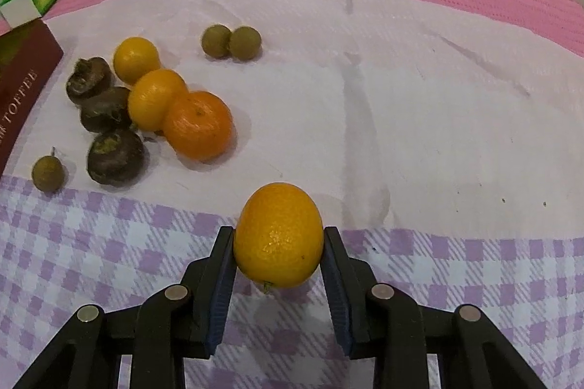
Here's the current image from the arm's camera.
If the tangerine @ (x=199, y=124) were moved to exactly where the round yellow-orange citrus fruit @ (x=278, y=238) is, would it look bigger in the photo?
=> yes
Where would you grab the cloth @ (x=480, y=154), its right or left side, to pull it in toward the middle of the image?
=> left
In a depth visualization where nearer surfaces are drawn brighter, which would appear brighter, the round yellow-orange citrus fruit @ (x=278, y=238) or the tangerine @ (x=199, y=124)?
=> the round yellow-orange citrus fruit
